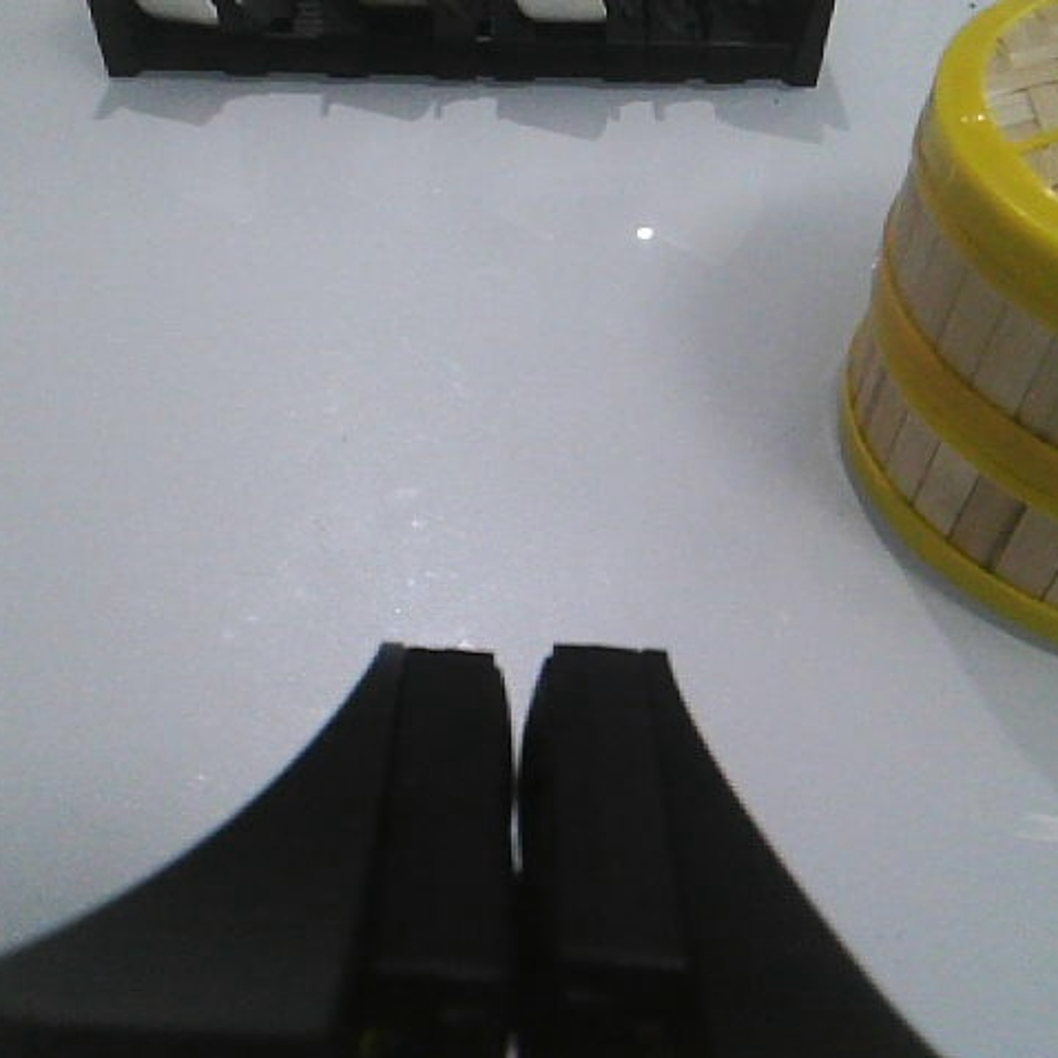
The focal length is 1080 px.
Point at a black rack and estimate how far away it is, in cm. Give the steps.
Position in the image: (344, 38)
Edges: (100, 43), (824, 43)
Span in the image = 824 - 100 = 724 px
Actual span ~ 39.9 cm
Distance = focal length * actual span / span in the image = 1080 * 39.9 / 724 = 59.5 cm
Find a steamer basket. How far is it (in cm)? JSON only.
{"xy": [1036, 410], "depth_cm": 32.9}
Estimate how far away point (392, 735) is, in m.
0.098
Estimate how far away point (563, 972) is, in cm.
7.4
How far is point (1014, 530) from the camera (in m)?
0.357
